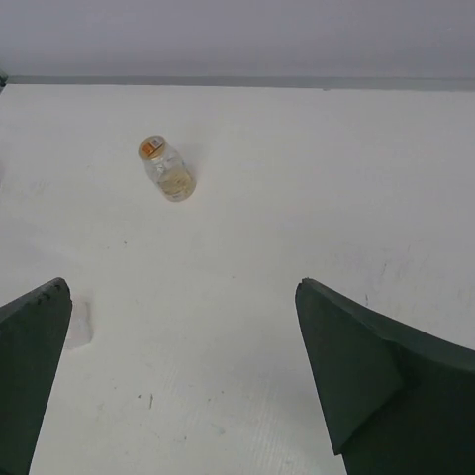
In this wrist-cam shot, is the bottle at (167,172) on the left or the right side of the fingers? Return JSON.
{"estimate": "left"}

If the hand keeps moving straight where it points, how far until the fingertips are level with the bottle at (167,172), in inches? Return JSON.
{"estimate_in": 11.9}

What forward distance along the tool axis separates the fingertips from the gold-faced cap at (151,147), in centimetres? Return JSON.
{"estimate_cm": 30.9}

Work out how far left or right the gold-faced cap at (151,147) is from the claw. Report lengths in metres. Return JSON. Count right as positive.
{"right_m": -0.043}

